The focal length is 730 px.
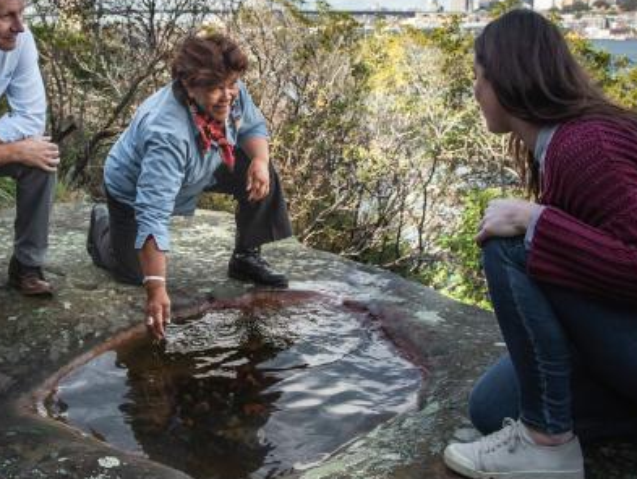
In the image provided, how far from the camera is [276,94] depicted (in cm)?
854

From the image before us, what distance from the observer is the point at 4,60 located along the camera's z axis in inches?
136

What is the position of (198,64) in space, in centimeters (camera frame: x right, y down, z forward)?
(-54, -78, 319)

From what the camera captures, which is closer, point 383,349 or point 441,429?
point 441,429

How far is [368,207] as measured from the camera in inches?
366

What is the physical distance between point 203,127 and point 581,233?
6.50ft

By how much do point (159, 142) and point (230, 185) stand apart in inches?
34.0

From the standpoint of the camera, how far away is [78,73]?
776 centimetres

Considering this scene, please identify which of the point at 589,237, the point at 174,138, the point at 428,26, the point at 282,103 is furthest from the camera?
the point at 428,26

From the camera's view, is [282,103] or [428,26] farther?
[428,26]

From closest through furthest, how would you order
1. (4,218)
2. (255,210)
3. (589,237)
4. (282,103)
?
(589,237)
(255,210)
(4,218)
(282,103)

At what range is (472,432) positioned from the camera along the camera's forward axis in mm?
2530

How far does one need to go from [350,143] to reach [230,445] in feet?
21.1

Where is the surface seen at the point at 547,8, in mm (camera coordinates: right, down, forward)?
(4779, -4853, 15588)

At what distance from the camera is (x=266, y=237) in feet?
13.3

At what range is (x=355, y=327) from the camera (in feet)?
12.3

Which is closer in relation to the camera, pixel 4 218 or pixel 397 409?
pixel 397 409

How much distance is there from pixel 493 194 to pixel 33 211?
672cm

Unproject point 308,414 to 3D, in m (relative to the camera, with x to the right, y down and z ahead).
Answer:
(-0.04, 0.68, 2.94)

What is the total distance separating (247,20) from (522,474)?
723cm

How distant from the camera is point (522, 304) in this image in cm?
205

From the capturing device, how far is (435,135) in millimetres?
9094

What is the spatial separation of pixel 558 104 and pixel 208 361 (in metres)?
1.93
